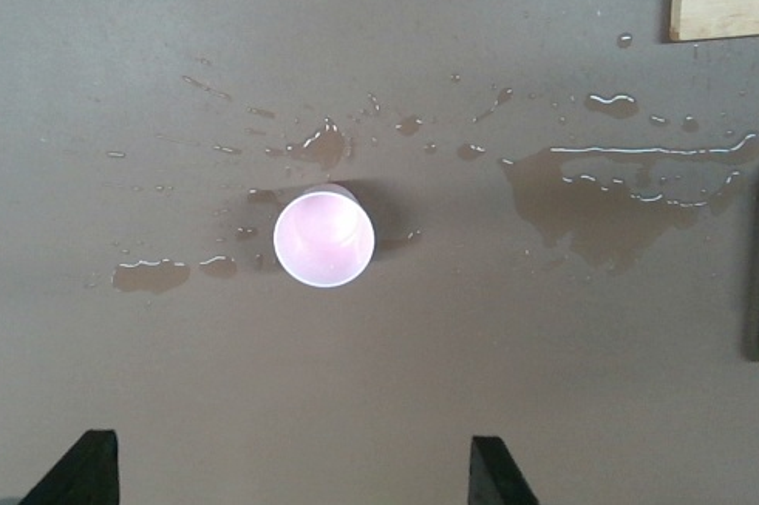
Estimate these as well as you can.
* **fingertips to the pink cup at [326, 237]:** 13 inches
